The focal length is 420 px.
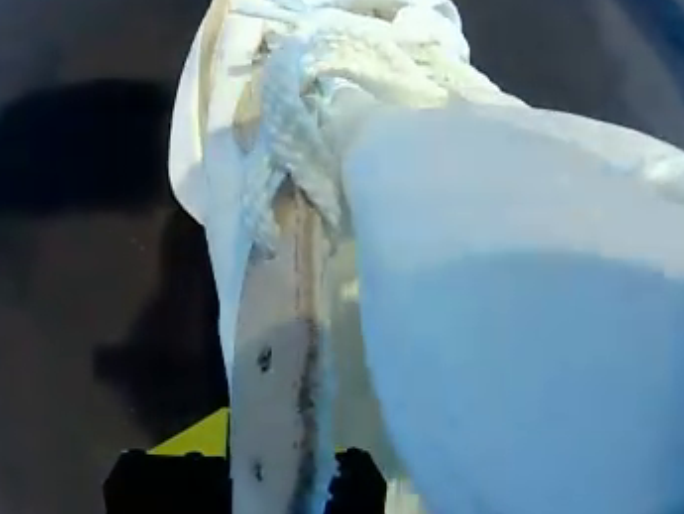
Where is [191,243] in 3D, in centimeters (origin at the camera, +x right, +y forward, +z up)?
(-6.6, 17.7, 0.6)

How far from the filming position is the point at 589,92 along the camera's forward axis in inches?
8.21

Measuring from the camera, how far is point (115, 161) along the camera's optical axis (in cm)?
17.3

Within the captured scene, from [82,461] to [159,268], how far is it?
0.112m

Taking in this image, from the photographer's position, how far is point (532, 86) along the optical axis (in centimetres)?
20.2

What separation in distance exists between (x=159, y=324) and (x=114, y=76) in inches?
4.97

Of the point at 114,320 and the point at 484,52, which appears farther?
the point at 484,52

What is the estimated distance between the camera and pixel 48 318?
6.53 inches

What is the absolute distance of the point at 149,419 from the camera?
0.563 ft

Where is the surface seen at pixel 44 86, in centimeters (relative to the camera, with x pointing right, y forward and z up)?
(-15.3, 16.7, 9.3)

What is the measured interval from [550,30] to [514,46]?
0.120ft

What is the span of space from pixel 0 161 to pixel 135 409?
0.150 m

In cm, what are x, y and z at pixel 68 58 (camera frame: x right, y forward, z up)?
(-13.9, 16.9, 10.8)

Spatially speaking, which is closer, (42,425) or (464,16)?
(42,425)

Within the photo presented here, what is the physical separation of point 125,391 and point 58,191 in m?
0.104

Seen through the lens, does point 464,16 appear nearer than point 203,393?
No

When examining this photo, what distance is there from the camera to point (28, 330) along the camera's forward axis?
0.164 meters

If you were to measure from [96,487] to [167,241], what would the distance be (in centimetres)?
13.7

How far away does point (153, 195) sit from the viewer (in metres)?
0.175

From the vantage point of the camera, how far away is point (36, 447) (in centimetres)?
16.2

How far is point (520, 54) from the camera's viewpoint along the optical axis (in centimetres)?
20.2
